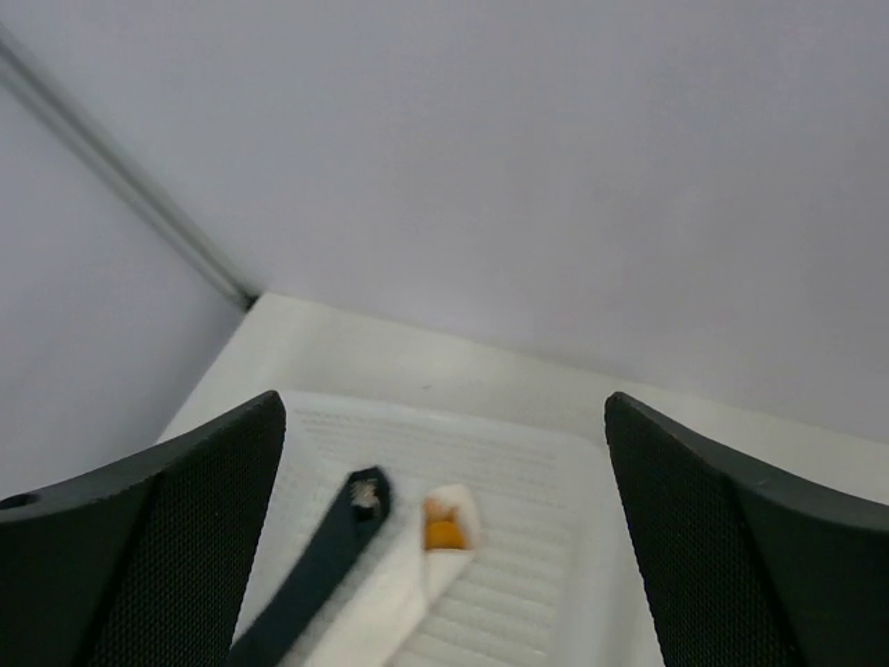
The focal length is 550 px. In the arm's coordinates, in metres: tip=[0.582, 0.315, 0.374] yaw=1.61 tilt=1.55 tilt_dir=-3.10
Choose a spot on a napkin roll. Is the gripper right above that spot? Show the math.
Napkin roll: at (417, 591)
Where the gripper would land: (593, 627)
Error right in the image ≈ -0.137 m
Error up in the image ≈ 0.032 m
Image right, in the arm's axes = (cos(yaw), sin(yaw)) = (cos(1.61), sin(1.61)) = (-0.039, 0.999)
Image up, in the arm's axes = (-sin(yaw), cos(yaw)) = (-0.999, -0.039)
Move = error right * image right + error up * image up = -0.137 * (-0.039, 0.999) + 0.032 * (-0.999, -0.039) = (-0.027, -0.138) m
Target = tip + move = (0.582, 0.315) + (-0.027, -0.138) = (0.555, 0.177) m
Distance to move = sqrt((-0.027)^2 + (-0.138)^2) = 0.141 m
Lined up (within 0.02 m)? 0.141 >= 0.02, so no
